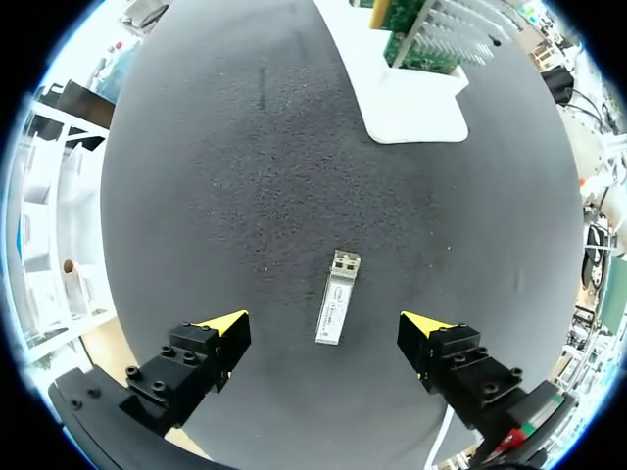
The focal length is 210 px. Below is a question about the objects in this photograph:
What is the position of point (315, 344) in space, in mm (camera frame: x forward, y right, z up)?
(119, -5, -66)

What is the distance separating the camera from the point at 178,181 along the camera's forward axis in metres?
0.110

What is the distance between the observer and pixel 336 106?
0.112 meters

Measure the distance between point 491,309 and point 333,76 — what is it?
0.219 metres

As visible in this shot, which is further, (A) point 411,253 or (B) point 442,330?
(A) point 411,253

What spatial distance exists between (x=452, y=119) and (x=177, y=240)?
21.0cm

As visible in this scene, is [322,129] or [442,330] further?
[322,129]

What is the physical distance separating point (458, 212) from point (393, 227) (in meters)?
0.052

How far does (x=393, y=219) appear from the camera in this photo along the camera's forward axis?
0.383ft

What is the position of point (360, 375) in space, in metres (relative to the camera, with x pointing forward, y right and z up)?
(0.121, 0.026, -0.096)

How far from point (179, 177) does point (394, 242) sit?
0.478 feet

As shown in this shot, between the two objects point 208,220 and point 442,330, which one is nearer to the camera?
point 442,330

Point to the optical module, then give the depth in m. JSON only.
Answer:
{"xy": [335, 297], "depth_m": 0.111}

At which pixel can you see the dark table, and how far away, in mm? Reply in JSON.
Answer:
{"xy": [217, 196], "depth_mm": 112}

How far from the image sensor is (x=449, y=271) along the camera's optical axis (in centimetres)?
12.0

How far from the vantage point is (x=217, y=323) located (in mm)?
91

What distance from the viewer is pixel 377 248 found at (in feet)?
0.385

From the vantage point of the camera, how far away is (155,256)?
0.112 metres

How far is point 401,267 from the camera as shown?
0.389 feet
